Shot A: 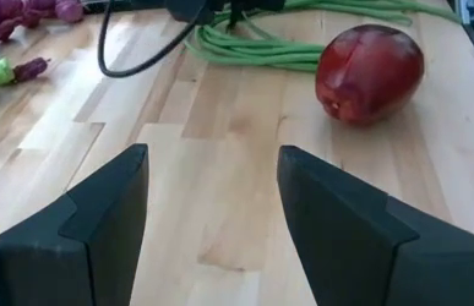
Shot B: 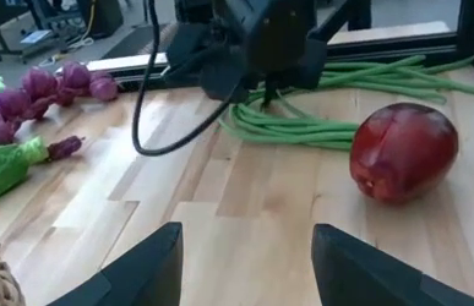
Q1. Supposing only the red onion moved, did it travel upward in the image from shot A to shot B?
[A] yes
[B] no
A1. [B] no

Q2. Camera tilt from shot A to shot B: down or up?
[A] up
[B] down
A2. [A] up

